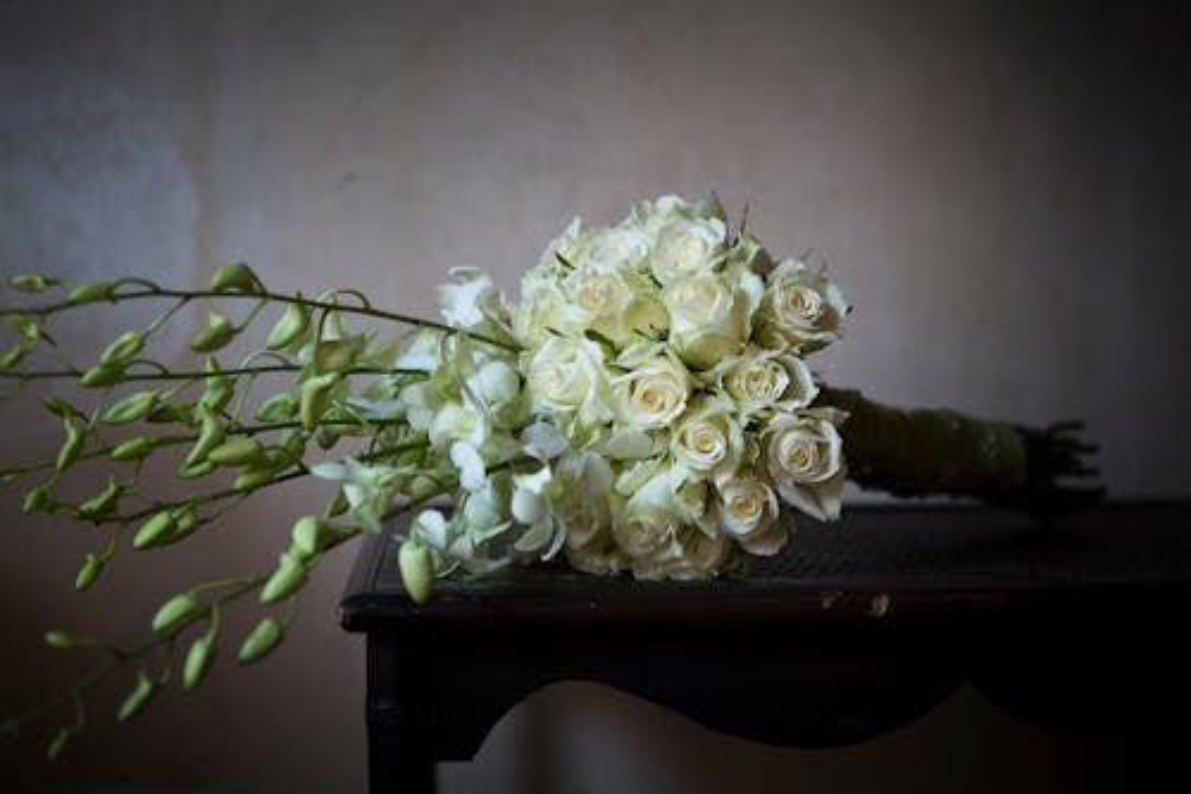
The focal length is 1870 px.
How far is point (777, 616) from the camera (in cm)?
89.8
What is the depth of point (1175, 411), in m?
1.526
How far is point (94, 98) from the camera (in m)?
1.319
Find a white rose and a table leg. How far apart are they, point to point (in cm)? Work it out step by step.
White rose: pixel (806, 458), depth ≈ 89.3 cm
Table leg: pixel (398, 718), depth ≈ 88.5 cm
Gap in the image plane ≈ 23.0 cm
Depth gap = 89.3 − 88.5 = 0.8 cm
Straight-line distance = √(gap in the image plane² + depth gap²) = √(23.0² + 0.8²) = 23.0 cm
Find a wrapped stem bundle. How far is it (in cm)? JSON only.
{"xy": [965, 456], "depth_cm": 116.0}
